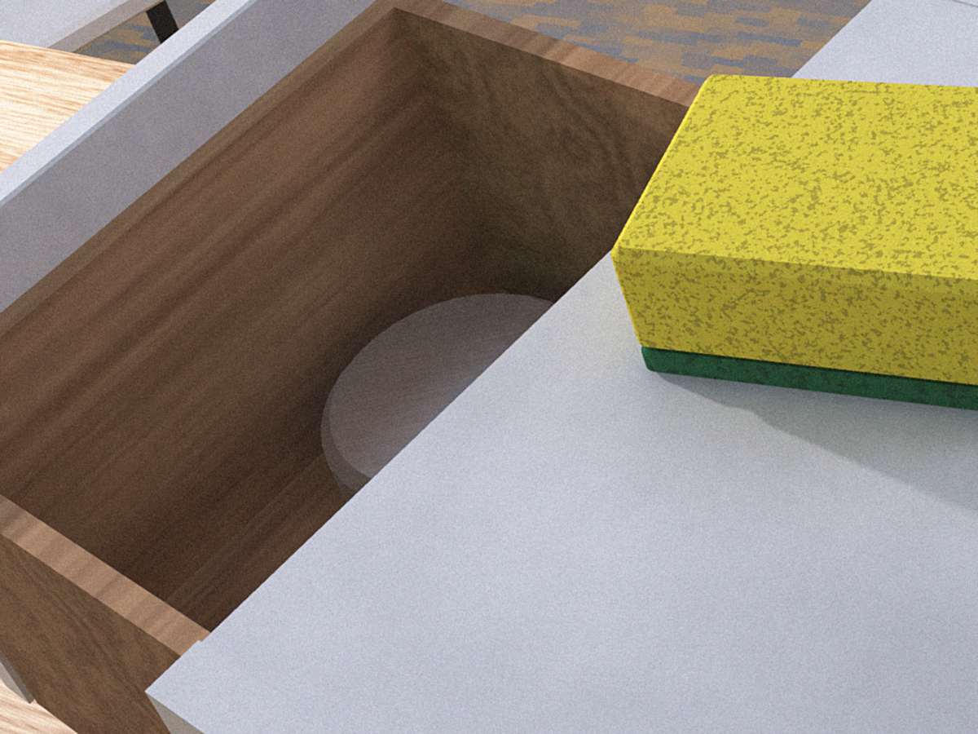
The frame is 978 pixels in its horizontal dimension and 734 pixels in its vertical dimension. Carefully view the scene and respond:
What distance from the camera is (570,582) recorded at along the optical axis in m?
0.405

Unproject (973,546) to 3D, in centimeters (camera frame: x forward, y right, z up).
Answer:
(38.5, 8.4, -3.1)

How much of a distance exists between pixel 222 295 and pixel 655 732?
11.26 inches

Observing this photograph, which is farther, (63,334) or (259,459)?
(259,459)

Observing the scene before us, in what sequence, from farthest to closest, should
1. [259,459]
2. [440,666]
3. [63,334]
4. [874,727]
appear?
[259,459] > [63,334] > [440,666] > [874,727]

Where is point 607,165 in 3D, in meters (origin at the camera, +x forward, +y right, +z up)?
(0.614, 0.033, 0.056)

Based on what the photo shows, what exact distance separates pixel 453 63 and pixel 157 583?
0.174 metres

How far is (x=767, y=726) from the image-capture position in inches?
14.56

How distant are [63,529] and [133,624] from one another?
0.132 metres

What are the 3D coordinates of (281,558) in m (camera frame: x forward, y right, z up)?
(0.652, -0.061, -0.056)

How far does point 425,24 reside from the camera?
0.632 metres

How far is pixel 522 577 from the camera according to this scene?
0.409 m

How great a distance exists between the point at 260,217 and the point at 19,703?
0.335 metres

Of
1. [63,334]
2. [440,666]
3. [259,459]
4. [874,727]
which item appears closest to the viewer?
[874,727]

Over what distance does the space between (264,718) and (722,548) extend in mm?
89

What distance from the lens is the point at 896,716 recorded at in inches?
14.34

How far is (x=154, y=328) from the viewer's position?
615 mm

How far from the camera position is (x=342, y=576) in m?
0.422

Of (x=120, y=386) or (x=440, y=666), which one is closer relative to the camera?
(x=440, y=666)

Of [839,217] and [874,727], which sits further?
[839,217]

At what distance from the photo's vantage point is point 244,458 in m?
0.657

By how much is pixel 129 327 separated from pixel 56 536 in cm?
10.4

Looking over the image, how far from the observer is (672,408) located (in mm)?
429
